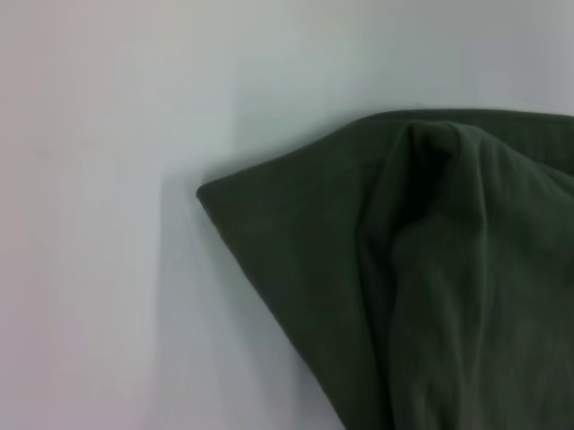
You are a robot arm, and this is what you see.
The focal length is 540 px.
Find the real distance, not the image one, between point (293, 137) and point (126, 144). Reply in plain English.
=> It's about 67 mm.
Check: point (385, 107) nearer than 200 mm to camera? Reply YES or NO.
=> NO
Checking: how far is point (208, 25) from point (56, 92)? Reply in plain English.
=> I'd say 63 mm.
